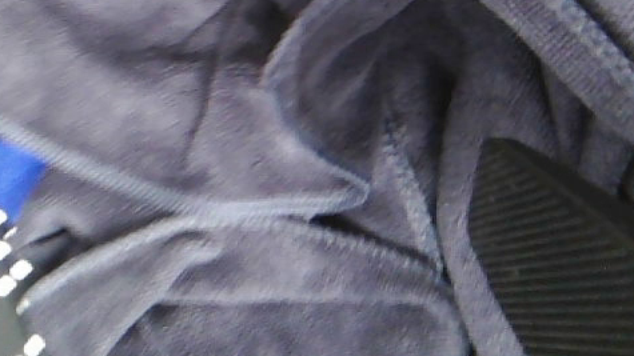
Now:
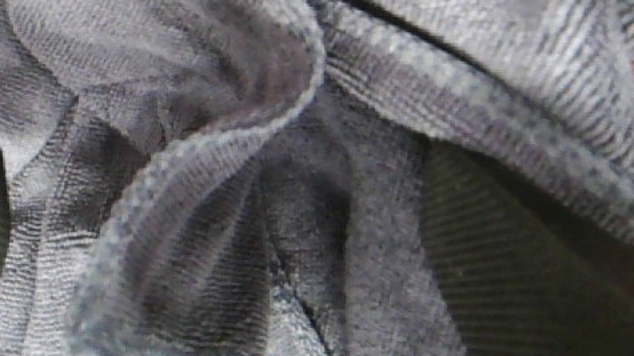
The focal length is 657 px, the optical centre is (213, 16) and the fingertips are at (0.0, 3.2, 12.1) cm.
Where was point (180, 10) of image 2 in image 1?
out of view
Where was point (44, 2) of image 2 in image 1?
out of view
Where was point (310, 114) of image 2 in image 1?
[435, 5]
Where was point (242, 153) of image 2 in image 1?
[385, 12]
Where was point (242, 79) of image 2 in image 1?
out of view
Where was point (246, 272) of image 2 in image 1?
[366, 114]
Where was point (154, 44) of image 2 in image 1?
out of view
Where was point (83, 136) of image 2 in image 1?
[252, 4]
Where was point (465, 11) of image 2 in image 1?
out of view
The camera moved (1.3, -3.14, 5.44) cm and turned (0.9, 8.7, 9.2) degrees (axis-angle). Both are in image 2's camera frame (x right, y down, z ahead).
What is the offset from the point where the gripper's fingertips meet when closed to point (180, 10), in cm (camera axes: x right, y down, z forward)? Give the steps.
In image 1: out of view, so can't triangulate
Depth ≈ 14.7 cm
Right of the camera = (x − centre x) × depth ÷ focal length = (180 − 213) × 14.7 ÷ 657 = -0.7 cm
Down from the camera = (y − centre y) × depth ÷ focal length = (10 − 16) × 14.7 ÷ 657 = -0.1 cm
Offset = (right, down, depth) − fingertips = (-0.7, -0.1, 14.7) − (0.0, 3.2, 12.1) = (-0.7, -3.3, 2.6) cm
Between the fingers? no
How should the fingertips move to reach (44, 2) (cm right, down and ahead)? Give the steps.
In image 1: out of view, so can't triangulate
Depth ≈ 15.7 cm
Right of the camera = (x − centre x) × depth ÷ focal length = (44 − 213) × 15.7 ÷ 657 = -4.0 cm
Down from the camera = (y − centre y) × depth ÷ focal length = (2 − 16) × 15.7 ÷ 657 = -0.3 cm
Offset = (right, down, depth) − fingertips = (-4.0, -0.3, 15.7) − (0.0, 3.2, 12.1) = (-4.0, -3.5, 3.6) cm
Between the fingers? no
